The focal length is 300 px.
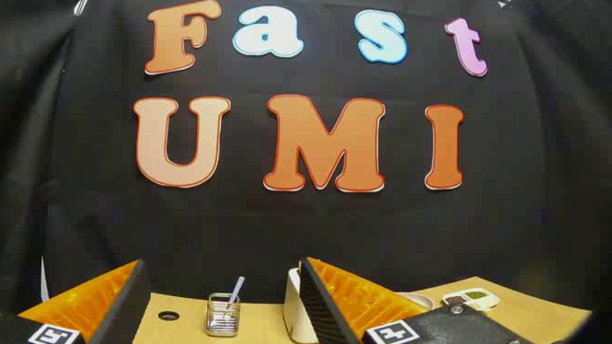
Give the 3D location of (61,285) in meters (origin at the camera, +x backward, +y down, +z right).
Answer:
(-0.668, 0.464, -0.735)

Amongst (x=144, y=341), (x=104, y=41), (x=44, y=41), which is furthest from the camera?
(x=104, y=41)

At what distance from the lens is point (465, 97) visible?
3.231 ft

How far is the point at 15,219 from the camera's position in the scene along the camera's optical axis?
54.3cm

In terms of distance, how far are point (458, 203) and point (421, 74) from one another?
50.9 cm

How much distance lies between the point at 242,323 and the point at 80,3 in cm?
141.6

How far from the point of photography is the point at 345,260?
0.84 m

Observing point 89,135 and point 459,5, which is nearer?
point 89,135

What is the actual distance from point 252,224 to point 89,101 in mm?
680

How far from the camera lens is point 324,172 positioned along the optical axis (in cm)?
83.7

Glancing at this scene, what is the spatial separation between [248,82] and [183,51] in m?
0.25

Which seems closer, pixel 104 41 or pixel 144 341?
pixel 144 341

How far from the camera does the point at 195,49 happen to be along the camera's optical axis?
0.83 m

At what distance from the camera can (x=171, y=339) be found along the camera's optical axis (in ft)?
1.68

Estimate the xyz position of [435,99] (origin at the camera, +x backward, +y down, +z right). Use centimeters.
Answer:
(-95.1, -26.1, 46.3)

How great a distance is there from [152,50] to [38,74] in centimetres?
40.1

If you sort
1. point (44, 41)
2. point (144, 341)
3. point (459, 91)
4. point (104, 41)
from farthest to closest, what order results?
1. point (459, 91)
2. point (104, 41)
3. point (44, 41)
4. point (144, 341)

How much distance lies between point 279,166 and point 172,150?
30.6 cm

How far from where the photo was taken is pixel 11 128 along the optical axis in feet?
1.74

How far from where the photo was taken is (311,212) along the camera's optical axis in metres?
0.83

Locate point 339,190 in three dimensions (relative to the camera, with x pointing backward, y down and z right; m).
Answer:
(-0.847, 0.061, 0.095)

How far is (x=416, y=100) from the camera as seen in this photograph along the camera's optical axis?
932 mm

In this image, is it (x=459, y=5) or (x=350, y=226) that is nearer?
(x=350, y=226)
